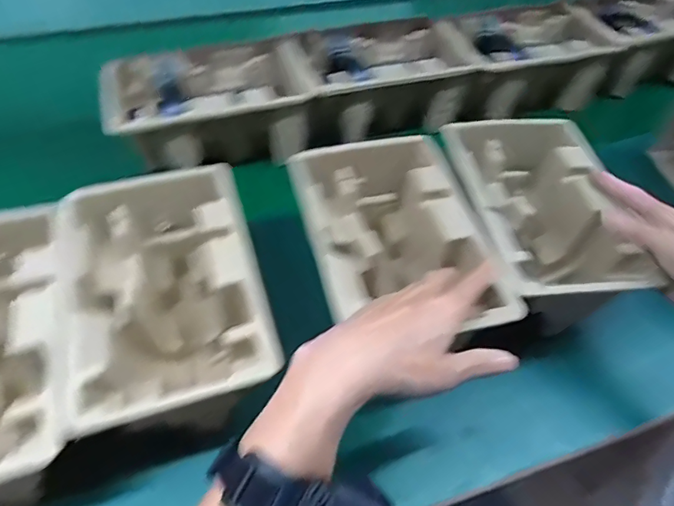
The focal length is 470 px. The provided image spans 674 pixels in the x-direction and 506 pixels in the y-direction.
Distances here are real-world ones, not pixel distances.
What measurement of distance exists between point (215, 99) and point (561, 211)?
0.398 m

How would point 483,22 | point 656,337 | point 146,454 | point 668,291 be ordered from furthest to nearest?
1. point 483,22
2. point 656,337
3. point 146,454
4. point 668,291

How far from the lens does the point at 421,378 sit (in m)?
0.284

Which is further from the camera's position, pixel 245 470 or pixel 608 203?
pixel 608 203

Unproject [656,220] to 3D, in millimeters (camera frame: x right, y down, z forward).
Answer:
(275, -28, 405)

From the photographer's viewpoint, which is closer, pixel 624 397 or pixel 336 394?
pixel 336 394

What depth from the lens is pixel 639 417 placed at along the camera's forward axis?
500mm

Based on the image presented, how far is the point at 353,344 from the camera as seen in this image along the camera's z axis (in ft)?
0.903

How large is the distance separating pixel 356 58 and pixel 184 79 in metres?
0.220

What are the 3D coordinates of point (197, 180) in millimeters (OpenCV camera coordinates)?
(-133, -69, 446)

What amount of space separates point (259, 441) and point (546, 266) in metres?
0.361

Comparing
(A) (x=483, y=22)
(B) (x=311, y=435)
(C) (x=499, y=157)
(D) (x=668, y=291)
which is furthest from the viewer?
(A) (x=483, y=22)

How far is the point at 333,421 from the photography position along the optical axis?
26.0 cm

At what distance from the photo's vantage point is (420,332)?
0.964 feet

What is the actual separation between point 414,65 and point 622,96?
345 millimetres

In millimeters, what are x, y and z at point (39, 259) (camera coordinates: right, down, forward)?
(-240, 5, 379)

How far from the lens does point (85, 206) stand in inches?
16.25

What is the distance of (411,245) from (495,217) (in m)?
0.101

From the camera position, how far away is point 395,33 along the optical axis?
2.110 ft

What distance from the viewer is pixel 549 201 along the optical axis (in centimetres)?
50.8

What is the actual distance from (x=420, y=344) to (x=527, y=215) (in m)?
0.215

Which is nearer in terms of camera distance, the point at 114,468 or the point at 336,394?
the point at 336,394

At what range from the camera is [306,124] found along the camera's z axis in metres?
0.578
